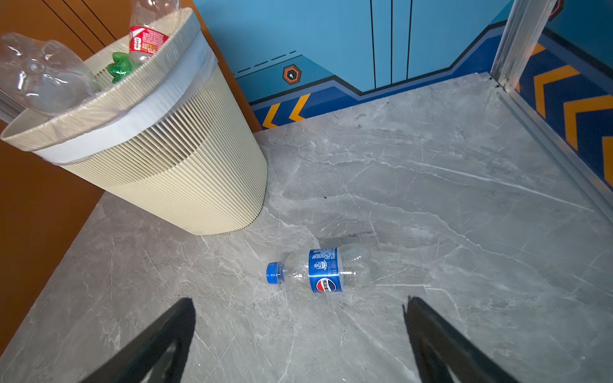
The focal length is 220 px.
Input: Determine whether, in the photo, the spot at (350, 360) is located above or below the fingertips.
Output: In the photo, the spot at (350, 360) is below the fingertips.
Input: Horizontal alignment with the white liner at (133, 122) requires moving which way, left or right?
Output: Left, that's it.
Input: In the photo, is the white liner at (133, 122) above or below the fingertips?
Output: The white liner at (133, 122) appears above the fingertips in the photo.
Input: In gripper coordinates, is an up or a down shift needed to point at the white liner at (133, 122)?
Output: It's up.
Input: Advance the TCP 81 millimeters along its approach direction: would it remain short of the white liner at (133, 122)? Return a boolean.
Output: True
